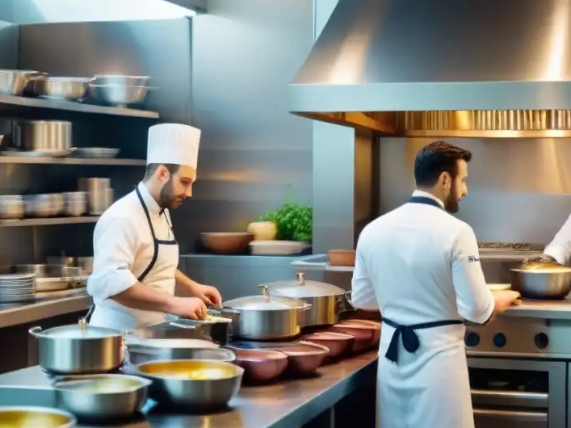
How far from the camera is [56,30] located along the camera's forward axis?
729cm

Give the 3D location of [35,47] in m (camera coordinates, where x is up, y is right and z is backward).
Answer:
(1.12, -1.67, -7.31)

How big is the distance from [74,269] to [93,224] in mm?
782

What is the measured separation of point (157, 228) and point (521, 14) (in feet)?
7.39

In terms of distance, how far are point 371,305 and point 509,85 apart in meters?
1.20

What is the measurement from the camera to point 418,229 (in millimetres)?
4049

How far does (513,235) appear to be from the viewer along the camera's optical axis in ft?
22.0

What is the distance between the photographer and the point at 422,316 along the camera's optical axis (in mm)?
4109

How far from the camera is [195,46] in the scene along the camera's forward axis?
23.9 feet

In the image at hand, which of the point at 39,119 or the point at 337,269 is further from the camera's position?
the point at 39,119

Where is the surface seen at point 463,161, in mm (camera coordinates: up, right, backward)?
(203, 694, -4220)

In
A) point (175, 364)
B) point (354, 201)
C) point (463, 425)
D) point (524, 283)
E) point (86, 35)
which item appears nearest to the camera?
point (175, 364)

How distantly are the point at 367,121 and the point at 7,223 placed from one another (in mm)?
2026

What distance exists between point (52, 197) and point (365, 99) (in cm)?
226

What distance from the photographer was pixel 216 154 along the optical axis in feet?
23.9

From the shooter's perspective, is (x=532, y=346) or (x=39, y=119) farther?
(x=39, y=119)

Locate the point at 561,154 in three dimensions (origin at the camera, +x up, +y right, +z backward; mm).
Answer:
(364, 1696, -6608)

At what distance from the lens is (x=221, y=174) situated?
7279 mm

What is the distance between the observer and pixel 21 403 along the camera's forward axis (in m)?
3.18

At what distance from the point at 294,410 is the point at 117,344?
58 cm

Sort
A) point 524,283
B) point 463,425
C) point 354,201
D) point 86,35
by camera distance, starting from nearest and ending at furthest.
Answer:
point 463,425 → point 524,283 → point 354,201 → point 86,35

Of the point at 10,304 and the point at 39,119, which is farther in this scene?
the point at 39,119

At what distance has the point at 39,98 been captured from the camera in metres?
6.27
